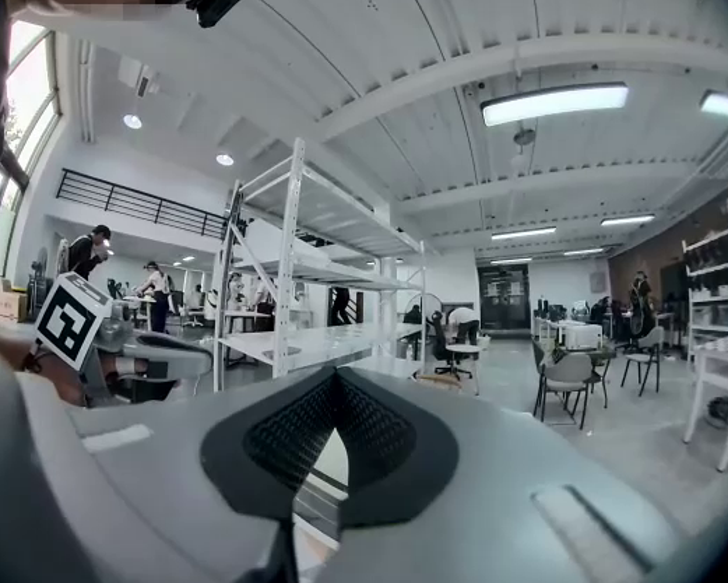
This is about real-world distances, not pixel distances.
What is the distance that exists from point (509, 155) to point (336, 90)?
202.7 cm

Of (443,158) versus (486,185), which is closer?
(443,158)

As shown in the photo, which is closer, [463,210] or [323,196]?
[323,196]

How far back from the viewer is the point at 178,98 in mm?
1941

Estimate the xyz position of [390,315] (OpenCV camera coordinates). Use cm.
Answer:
(31.9, 28.7, 254.0)

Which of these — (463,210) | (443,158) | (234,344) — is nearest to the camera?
(234,344)

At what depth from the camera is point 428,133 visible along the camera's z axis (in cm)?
171.4

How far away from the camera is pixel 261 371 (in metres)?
2.483

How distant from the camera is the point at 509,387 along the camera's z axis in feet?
8.415

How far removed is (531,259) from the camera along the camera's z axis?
14.290 ft

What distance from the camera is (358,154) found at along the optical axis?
6.778ft

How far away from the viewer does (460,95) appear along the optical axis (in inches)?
48.16

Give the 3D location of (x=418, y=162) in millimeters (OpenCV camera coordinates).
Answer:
(676, -1503, 2201)

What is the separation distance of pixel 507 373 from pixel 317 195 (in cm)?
381.0

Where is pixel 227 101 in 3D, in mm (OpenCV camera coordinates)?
(-967, -1347, 960)

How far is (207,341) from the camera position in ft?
11.401

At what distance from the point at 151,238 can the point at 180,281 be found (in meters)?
2.115

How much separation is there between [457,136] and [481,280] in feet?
12.982

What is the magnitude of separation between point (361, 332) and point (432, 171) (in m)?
2.147

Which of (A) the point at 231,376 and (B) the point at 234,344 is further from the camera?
(A) the point at 231,376

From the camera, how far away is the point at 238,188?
1052mm

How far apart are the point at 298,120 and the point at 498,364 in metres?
4.728

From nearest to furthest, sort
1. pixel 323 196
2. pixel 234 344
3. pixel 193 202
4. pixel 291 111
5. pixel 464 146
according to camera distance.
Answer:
pixel 234 344
pixel 323 196
pixel 291 111
pixel 464 146
pixel 193 202
